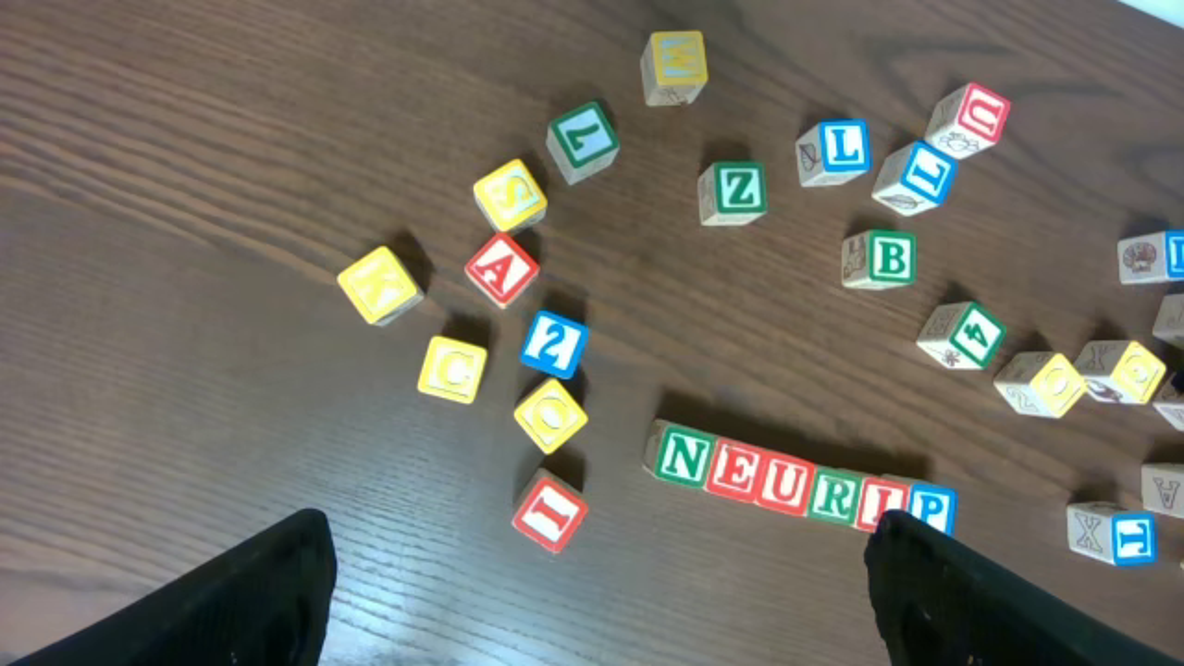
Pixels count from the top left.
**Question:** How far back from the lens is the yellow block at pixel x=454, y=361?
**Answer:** about 313 millimetres

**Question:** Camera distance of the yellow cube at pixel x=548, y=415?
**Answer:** about 320 millimetres

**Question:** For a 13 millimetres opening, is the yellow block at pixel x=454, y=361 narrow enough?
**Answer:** no

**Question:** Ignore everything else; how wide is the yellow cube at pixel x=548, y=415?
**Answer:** about 29 millimetres

